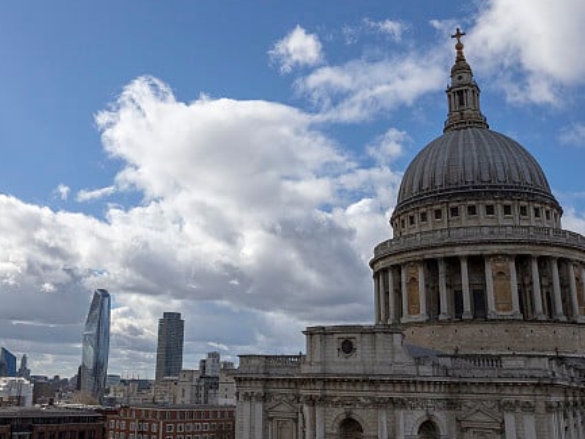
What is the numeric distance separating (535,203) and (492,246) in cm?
773

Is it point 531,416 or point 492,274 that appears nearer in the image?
point 531,416

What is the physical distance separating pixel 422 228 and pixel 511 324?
1213 centimetres

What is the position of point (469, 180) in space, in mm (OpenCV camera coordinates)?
(16452, -3709, 60850)

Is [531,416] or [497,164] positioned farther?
[497,164]

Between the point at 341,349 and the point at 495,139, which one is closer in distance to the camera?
the point at 341,349

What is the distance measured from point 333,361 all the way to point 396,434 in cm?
574

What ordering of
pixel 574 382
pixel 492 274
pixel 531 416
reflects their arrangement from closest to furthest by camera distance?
pixel 531 416, pixel 574 382, pixel 492 274

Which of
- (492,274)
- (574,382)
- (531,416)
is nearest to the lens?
(531,416)

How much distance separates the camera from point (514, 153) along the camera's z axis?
63.7 metres

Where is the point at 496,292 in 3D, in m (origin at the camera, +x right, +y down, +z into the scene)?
(17.18, 6.15, 55.65)

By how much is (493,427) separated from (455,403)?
2455 millimetres

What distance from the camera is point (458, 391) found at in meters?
40.5

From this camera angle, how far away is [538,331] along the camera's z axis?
54.5 metres

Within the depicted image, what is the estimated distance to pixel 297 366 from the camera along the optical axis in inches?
1792

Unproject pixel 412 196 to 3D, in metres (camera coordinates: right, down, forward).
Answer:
(11.76, -2.30, 63.76)

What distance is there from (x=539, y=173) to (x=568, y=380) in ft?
85.4

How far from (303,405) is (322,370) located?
3.24m

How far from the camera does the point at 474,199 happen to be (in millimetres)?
59473

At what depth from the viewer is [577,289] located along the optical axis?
190ft

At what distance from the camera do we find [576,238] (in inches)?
2340

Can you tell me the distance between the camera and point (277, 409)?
4553 cm

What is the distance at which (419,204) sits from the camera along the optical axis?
205 ft
